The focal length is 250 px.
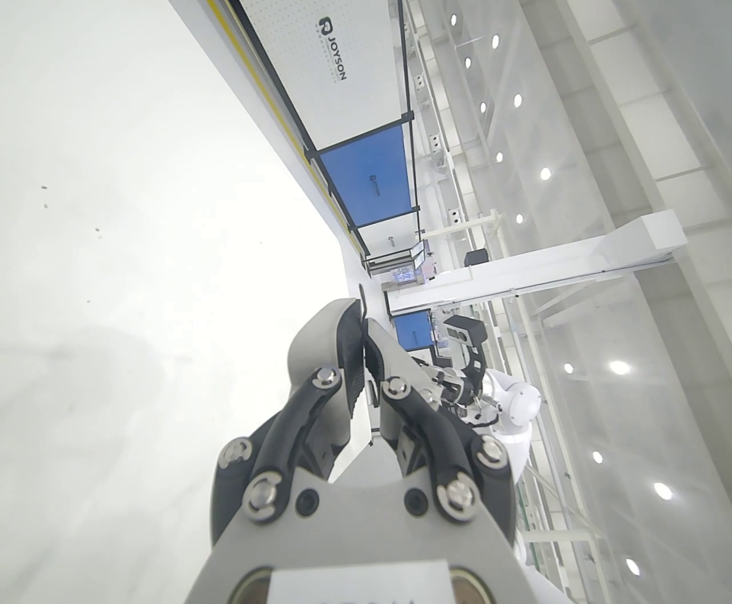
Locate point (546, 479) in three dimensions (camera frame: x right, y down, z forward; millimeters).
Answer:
(3016, 2773, 4079)

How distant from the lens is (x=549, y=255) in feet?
8.565

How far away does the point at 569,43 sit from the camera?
2810mm

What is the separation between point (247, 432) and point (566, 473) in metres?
5.352

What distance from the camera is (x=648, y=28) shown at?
2324mm

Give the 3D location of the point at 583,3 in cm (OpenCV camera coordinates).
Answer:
(229.4, -309.2, 260.5)

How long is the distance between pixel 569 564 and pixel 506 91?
22.934 feet

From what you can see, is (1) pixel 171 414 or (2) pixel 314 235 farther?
(2) pixel 314 235

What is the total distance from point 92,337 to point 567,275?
10.768 feet

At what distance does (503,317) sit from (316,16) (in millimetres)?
4502

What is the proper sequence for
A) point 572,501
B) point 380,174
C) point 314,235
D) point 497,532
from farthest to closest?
point 572,501, point 380,174, point 314,235, point 497,532

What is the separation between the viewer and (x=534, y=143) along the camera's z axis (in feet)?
11.097

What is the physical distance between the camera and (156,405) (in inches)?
7.30

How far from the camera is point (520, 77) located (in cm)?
338.8

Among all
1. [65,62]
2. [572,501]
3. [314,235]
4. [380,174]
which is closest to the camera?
[65,62]

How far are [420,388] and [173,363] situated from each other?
0.204 metres

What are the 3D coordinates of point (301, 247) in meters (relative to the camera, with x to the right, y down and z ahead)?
(-0.110, -0.113, 0.490)

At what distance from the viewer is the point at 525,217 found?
3804mm

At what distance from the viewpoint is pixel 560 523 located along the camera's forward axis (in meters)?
3.907

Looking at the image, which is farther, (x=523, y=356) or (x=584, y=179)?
(x=523, y=356)

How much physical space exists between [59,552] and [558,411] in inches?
203.90

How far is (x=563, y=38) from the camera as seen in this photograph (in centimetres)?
285.8

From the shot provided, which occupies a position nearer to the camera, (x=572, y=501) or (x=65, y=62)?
(x=65, y=62)
